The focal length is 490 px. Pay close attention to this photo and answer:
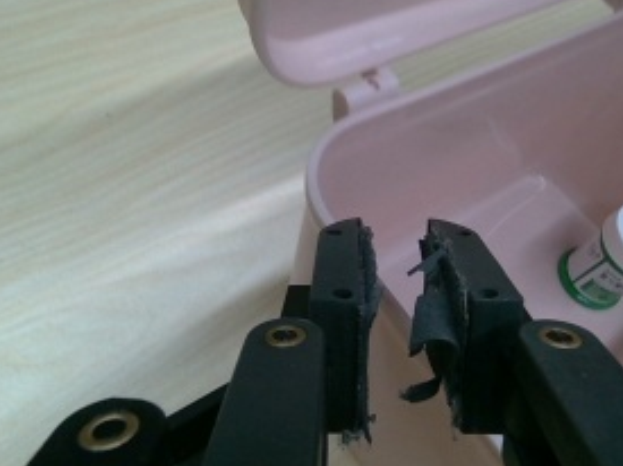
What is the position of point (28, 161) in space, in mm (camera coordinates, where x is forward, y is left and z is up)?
(264, 144, 37)

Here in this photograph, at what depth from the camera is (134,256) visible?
24.5 cm

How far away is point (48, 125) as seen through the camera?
27.7cm

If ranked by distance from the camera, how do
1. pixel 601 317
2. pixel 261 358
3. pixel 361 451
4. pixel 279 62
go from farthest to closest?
pixel 601 317 → pixel 361 451 → pixel 279 62 → pixel 261 358

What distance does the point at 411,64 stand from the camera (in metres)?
0.35

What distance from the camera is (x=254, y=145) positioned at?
0.954 ft

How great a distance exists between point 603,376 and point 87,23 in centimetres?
34.9

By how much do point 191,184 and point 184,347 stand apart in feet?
0.29

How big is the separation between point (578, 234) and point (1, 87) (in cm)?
34.5

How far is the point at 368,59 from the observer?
14.8 centimetres

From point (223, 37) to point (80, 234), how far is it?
16.5 cm

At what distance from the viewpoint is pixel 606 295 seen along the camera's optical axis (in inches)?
9.97

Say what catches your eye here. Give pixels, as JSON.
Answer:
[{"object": "box", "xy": [347, 170]}]

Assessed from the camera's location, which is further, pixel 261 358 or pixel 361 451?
pixel 361 451

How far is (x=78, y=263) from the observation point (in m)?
0.24

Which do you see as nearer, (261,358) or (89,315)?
(261,358)

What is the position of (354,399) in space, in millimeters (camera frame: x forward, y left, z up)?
(78, -7, -27)

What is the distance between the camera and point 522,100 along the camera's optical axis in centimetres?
20.6
